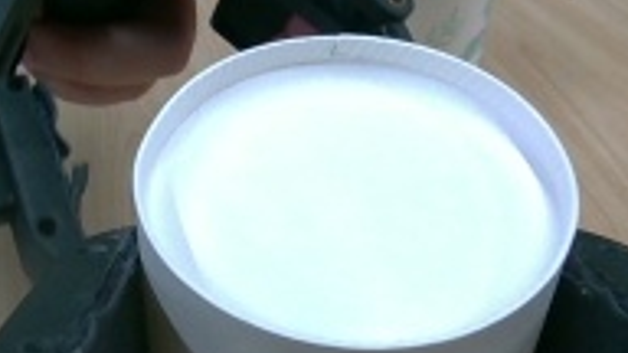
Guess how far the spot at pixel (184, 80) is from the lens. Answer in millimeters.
422
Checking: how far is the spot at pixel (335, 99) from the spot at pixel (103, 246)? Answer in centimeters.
3.7
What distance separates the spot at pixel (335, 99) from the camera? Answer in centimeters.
9.9
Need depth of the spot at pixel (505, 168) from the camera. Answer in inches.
3.6
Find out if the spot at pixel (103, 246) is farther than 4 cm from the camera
yes
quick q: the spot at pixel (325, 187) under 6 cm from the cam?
no
